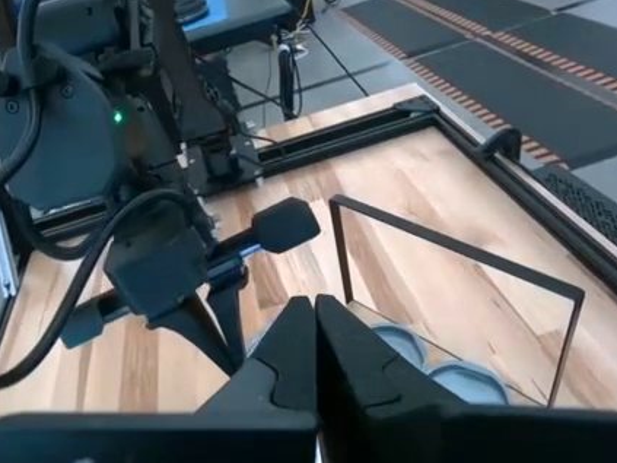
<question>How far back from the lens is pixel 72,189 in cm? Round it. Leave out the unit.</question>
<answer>23</answer>
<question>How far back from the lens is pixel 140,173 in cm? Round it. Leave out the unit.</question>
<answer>28</answer>
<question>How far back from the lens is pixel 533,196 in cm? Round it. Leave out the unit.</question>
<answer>65</answer>
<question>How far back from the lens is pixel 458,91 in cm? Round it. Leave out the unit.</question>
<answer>312</answer>
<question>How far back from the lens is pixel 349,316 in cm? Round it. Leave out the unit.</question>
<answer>9</answer>
